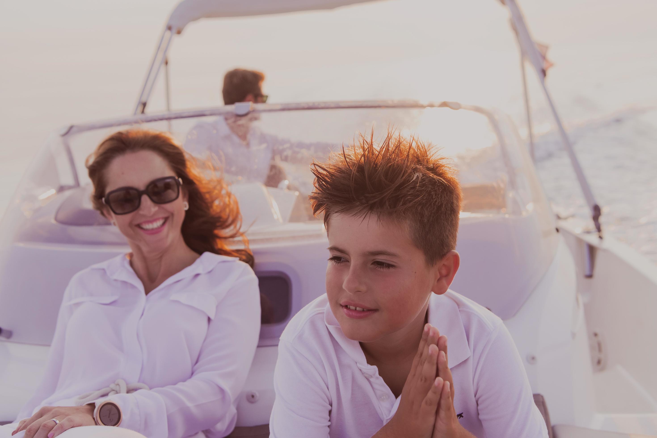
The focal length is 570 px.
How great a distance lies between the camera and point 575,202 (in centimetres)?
847

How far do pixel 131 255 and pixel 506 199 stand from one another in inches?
48.3

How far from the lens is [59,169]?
84.7 inches

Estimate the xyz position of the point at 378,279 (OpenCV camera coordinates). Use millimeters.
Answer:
(86, 105, 983)

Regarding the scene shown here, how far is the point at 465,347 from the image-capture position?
107cm

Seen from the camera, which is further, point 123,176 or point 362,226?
point 123,176

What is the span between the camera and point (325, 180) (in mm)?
1037

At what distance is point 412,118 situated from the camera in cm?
211

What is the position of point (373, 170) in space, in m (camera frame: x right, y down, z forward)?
(0.08, -0.09, 1.01)

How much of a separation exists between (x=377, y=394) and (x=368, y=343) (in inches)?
3.9

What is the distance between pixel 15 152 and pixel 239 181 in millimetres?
7827

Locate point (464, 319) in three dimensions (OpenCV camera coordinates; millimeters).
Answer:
(272, 201, 1140)

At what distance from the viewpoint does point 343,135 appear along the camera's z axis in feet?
7.01

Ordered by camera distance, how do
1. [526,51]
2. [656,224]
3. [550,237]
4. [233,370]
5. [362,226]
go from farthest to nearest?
[656,224] → [526,51] → [550,237] → [233,370] → [362,226]

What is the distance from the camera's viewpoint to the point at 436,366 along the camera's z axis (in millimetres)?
963

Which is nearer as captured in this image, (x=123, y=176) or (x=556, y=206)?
(x=123, y=176)

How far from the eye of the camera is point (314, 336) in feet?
3.63

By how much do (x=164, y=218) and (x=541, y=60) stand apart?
5.99ft

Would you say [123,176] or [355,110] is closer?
[123,176]

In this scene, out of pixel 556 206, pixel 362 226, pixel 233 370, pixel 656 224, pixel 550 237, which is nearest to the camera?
pixel 362 226

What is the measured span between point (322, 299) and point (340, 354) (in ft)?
0.44

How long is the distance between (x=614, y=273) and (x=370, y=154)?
2.02 m

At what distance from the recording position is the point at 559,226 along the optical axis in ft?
10.4
